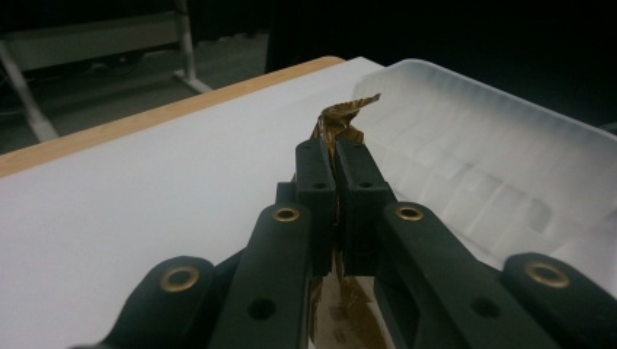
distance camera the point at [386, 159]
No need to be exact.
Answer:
about 33 centimeters
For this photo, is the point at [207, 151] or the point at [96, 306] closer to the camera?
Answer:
the point at [96, 306]
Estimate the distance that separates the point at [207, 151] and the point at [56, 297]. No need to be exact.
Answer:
about 19 centimeters
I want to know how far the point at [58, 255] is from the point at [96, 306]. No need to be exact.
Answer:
about 6 centimeters
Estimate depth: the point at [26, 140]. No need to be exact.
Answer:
about 134 centimeters
